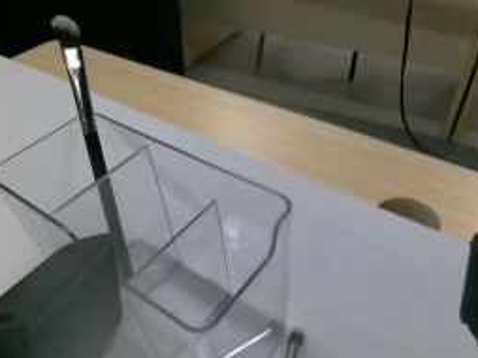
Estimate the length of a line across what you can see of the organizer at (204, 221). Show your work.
Physical span ~ 15.4 cm
Opposite edges: (42, 139), (285, 329)
Span in pixels = sqrt((285 - 42)**2 + (329 - 139)**2) = 308 px
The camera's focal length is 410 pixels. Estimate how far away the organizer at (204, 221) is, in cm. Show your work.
Distance from the camera = focal length * physical span / span in pixels = 410 * 15.4 / 308 = 20.5 cm
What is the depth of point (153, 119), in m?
0.385
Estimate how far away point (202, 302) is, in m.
0.238
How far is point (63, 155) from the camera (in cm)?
20.8
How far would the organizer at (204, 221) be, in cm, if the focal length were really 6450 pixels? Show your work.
Distance from the camera = focal length * physical span / span in pixels = 6450 * 15.4 / 308 = 322.5 cm
